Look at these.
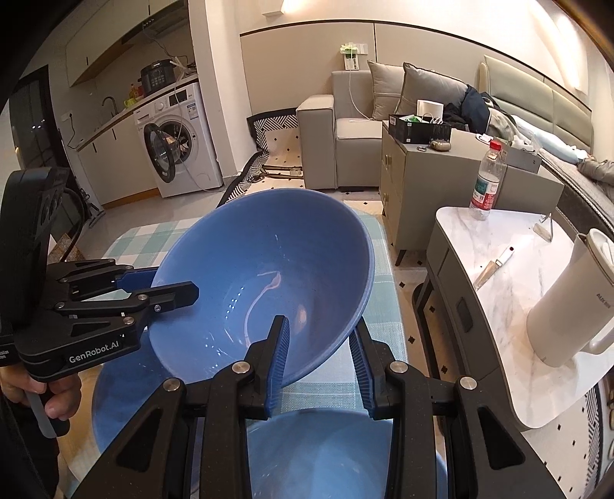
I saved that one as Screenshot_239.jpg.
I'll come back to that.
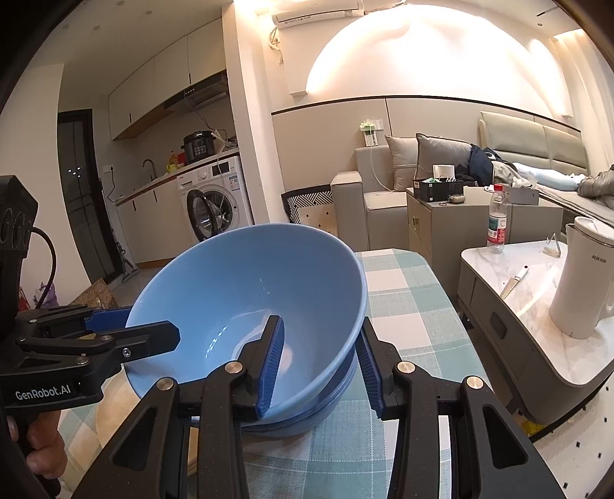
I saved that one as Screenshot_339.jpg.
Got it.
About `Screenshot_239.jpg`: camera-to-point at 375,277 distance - 324 millimeters.
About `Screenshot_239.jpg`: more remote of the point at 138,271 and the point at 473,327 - The point at 473,327.
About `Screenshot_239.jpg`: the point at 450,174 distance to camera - 580 millimeters.
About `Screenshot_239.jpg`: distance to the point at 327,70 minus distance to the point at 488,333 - 1012 millimeters.
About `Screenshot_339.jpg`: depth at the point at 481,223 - 701 millimeters.
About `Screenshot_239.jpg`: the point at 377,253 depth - 357 millimeters.
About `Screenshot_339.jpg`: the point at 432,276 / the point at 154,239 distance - 2590 millimeters.
